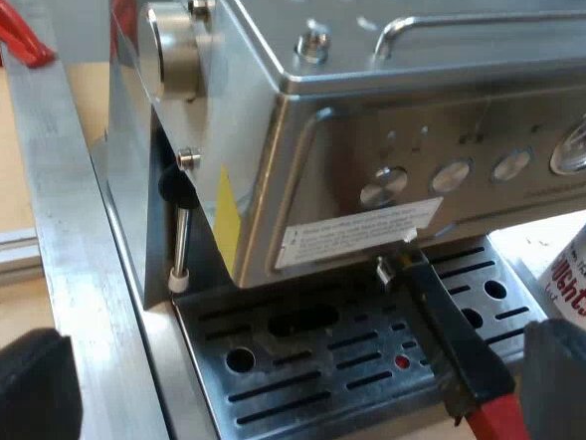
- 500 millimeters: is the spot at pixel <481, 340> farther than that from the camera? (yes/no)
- no
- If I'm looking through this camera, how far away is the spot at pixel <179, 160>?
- 26.3 centimeters
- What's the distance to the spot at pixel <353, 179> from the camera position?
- 20.7 centimeters
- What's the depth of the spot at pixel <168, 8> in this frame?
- 22.9 centimeters
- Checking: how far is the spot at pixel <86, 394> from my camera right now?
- 36.8 centimeters
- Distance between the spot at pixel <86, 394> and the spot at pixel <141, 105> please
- 17.9 centimeters
